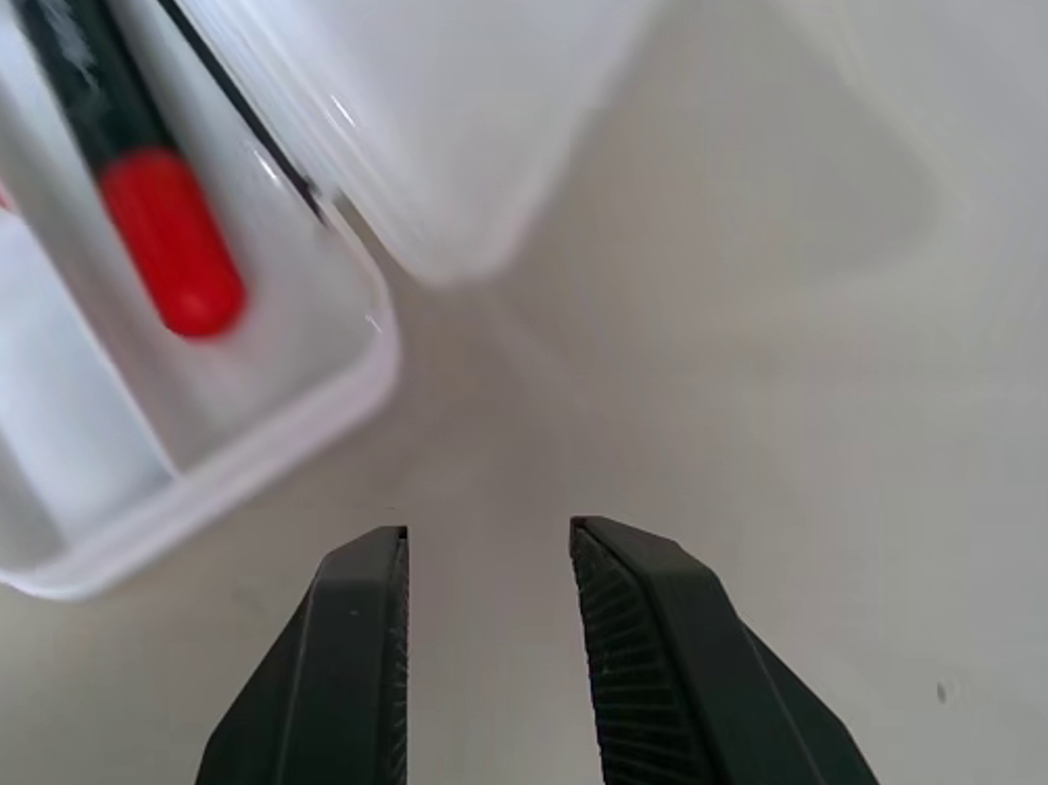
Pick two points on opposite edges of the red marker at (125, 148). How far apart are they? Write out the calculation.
Real size ≈ 1.6 cm
Edge pixels: (90, 165), (167, 129)
Size in pixels = √((167 - 90)² + (165 - 129)²) = 85 px
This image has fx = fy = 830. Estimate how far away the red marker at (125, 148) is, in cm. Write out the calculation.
Distance = focal length · real size / size in pixels = 830 · 1.6 / 85 = 15.6 cm
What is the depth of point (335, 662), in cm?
6.9
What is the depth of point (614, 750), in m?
0.081
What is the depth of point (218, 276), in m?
0.156
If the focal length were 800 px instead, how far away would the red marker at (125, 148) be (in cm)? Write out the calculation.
Distance = focal length · real size / size in pixels = 800 · 1.6 / 85 = 15.1 cm
